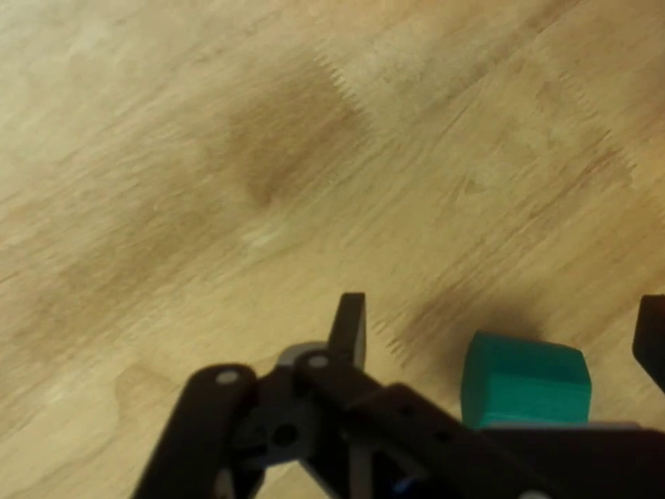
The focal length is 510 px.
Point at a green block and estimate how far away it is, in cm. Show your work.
Pixel: (524, 378)
Edges: (463, 377), (590, 396)
Size in the image = √((590 - 463)² + (396 - 377)²) = 128 px
Physical size ≈ 4.9 cm
Distance = focal length × physical size / size in the image = 510 × 4.9 / 128 = 19.5 cm
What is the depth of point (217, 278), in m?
0.201
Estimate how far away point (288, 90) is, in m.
0.207
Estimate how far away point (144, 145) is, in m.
0.199
